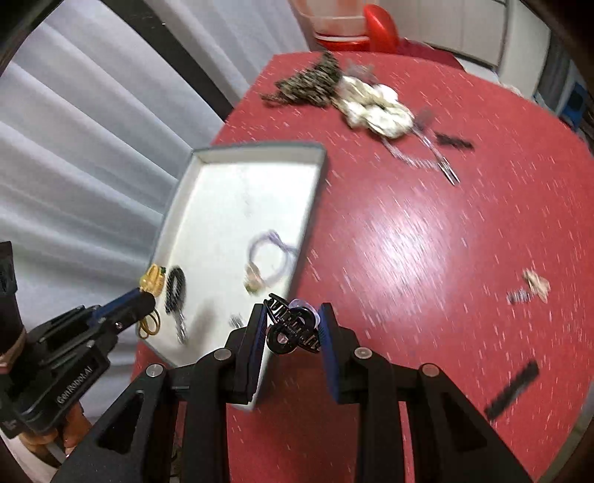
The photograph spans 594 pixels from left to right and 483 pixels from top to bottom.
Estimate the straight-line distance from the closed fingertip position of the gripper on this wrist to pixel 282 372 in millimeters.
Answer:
123

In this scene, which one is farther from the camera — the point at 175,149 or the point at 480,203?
the point at 175,149

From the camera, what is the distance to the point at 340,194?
240 millimetres

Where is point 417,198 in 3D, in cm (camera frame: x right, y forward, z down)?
(13.3, 20.9, -5.8)

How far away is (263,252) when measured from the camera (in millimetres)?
250

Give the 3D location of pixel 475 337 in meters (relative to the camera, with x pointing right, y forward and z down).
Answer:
(0.180, 0.157, 0.082)

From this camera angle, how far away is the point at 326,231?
0.24 metres

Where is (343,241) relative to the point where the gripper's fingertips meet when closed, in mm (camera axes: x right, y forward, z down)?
(53, 98, -49)

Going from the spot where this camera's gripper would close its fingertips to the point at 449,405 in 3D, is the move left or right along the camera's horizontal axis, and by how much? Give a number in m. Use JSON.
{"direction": "right", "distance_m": 0.048}

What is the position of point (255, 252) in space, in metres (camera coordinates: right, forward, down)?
(-0.039, 0.254, -0.001)

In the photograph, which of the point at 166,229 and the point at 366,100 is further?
the point at 166,229

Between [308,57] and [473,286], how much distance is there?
1.561ft

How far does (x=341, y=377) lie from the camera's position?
0.07m

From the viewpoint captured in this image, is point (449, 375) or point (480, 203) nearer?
point (449, 375)

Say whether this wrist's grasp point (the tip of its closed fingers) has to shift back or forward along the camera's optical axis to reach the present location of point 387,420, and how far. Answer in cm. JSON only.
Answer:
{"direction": "back", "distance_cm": 8.6}

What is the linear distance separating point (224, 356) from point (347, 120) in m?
0.28

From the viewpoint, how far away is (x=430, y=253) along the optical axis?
0.636 ft

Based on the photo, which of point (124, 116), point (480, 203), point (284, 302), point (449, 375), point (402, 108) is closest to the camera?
point (284, 302)

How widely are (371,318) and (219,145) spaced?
331 mm

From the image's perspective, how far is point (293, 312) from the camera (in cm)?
11.3

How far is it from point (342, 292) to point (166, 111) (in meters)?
0.49

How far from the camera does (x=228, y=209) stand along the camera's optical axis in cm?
28.2

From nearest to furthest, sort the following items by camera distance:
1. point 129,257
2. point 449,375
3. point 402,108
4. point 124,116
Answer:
1. point 449,375
2. point 402,108
3. point 124,116
4. point 129,257

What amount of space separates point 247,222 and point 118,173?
319mm

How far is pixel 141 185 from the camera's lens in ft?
1.29

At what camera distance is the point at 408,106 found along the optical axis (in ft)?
0.78

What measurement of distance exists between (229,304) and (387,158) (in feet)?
0.81
